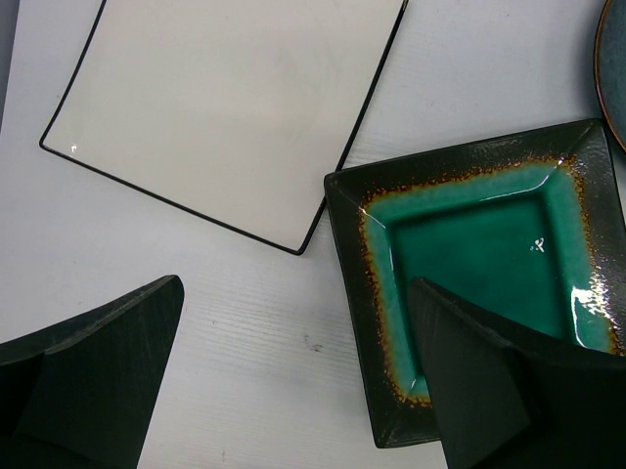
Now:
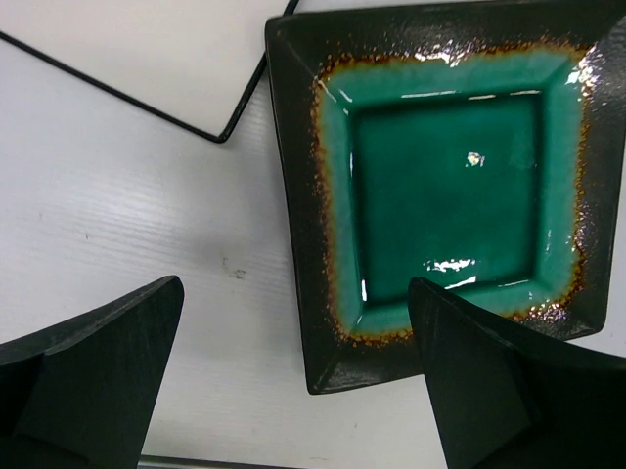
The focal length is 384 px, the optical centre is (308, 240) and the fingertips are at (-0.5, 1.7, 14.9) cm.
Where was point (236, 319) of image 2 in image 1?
[316, 384]
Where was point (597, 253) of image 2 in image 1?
out of view
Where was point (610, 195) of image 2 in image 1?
[624, 269]
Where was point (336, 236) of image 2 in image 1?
[387, 315]
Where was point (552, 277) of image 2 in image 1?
[590, 344]
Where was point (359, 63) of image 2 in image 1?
[390, 192]
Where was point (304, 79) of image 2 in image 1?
[352, 208]
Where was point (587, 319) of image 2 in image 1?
out of view
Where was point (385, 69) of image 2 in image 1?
[410, 194]
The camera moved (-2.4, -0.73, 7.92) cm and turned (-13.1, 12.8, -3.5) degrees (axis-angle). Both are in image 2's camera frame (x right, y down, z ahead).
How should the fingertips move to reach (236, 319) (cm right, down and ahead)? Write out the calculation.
In image 1: (316, 384)
Lens distortion: small
With the camera's turn undone = (316, 384) rotated by (13.1, -12.8, 3.5) degrees = (225, 290)
Disparity in y = 290 - 319 = -29 px
Pixels from centre = 290 - 240 = 50 px
Depth = (focal length * move down - pixels from centre * move ahead) / disparity = (384 * (-0.73) - 50 * 7.92) / (-29) = (-280.32 - 396) / (-29) = -676.32 / (-29) = 23.3 cm
Right of the camera = (x - centre x) * depth / focal length = (236 - 308) * 23.3 / 384 = -4.4 cm
Down from the camera = (y - centre y) * depth / focal length = (319 - 240) * 23.3 / 384 = 4.8 cm
Offset = (right, down, depth) - fingertips = (-4.4, 4.8, 23.3) - (-0.5, 1.7, 14.9) = (-3.9, 3.1, 8.4) cm
Between the fingers? no
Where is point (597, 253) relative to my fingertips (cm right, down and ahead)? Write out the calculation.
In image 1: out of view, so can't triangulate
Estimated depth: about 24.3 cm
Right of the camera: about 18.6 cm
Down from the camera: about 0.8 cm
Offset = (right, down, depth) - fingertips = (18.6, 0.8, 24.3) - (-0.5, 1.7, 14.9) = (19.1, -0.9, 9.4) cm
Between the fingers? no
